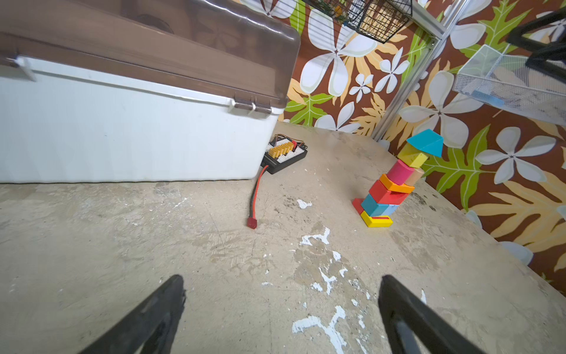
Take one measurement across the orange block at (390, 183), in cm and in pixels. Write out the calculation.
Physical size ~ 6.2 cm
Endpoints: (379, 178), (410, 192)
Apparent size = sqrt((410 - 379)**2 + (192 - 178)**2) = 34 px
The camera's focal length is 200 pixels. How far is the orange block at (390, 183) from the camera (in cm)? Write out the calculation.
Depth = focal length * physical size / apparent size = 200 * 6.2 / 34 = 36.5 cm
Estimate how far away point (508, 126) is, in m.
0.556
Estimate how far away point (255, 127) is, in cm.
27.6
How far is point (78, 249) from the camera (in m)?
0.189
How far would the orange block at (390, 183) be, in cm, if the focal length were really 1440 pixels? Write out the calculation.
Depth = focal length * physical size / apparent size = 1440 * 6.2 / 34 = 262.6 cm
